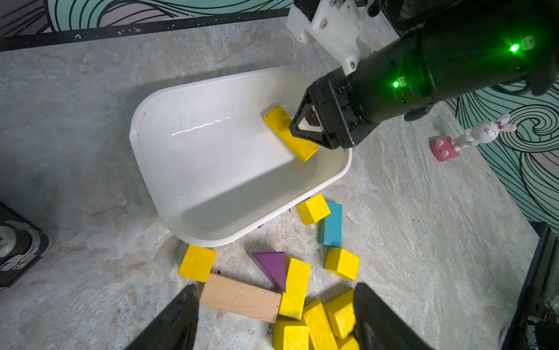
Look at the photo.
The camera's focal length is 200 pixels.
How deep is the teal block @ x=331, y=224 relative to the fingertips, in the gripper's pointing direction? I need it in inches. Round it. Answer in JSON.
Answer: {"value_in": 6}
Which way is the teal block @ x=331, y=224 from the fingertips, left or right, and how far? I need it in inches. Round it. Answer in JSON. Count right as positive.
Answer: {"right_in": 3}
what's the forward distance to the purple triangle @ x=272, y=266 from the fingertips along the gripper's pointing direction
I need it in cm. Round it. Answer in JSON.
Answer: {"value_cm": 10}
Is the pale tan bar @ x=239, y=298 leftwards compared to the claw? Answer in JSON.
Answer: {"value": true}
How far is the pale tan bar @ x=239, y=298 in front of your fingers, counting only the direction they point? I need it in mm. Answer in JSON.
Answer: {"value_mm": 76}
